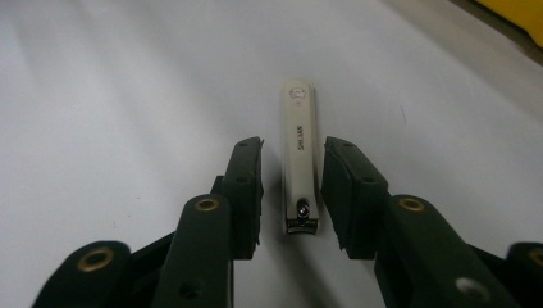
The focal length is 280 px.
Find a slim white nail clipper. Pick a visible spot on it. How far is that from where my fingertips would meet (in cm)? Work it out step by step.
Where the fingertips would meet: at (292, 170), depth: about 11.2 cm
Slim white nail clipper: at (300, 180), depth: about 9.4 cm
Forward = object depth - fingertip depth = 9.4 - 11.2 = -1.8 cm
Right of the fingertips: about 0.1 cm
Down from the fingertips: about 0.2 cm
Distance = sqrt(forward^2 + right^2 + down^2) = sqrt((-1.8)^2 + 0.1^2 + 0.2^2) = 1.8 cm
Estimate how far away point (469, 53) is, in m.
0.144
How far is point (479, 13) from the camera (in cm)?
15.6
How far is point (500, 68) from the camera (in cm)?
13.9
